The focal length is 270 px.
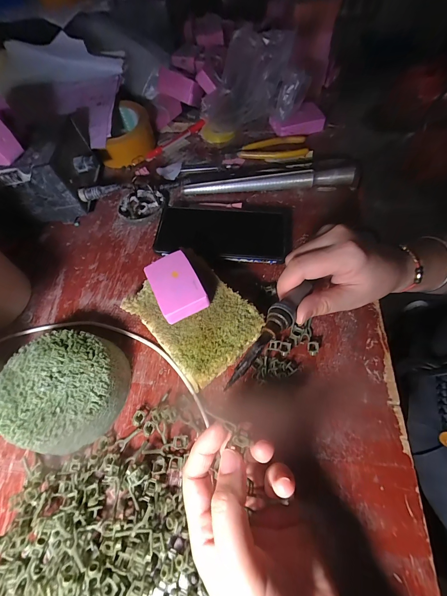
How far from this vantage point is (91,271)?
34.3 centimetres

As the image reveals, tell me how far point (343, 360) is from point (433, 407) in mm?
76

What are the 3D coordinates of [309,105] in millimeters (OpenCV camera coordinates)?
(147, -330, 455)

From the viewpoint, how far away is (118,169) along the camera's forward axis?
17.46 inches

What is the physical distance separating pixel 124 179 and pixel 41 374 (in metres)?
0.335

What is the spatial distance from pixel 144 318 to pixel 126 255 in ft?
0.429

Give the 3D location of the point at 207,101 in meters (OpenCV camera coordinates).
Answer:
(-0.027, -0.326, 0.440)

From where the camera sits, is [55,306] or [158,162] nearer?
[55,306]

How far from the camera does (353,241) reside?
0.220m

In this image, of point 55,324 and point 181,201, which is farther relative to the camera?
point 181,201

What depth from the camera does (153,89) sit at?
18.43 inches

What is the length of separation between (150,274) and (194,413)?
0.141m

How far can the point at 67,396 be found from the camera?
22.6 centimetres

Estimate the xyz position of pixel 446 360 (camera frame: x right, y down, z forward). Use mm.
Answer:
(172, 49, 205)

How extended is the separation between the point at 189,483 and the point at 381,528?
0.504 ft

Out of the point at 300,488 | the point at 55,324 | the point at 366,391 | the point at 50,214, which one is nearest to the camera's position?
the point at 300,488

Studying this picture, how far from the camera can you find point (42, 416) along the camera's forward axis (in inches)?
8.61

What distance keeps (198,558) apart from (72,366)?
0.172 m

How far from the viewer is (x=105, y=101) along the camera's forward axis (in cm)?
42.6

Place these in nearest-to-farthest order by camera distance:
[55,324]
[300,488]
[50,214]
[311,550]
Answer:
[311,550] → [300,488] → [55,324] → [50,214]

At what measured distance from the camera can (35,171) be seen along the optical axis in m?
0.315

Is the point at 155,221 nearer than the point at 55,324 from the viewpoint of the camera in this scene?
No

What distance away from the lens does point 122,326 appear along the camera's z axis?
0.301 m
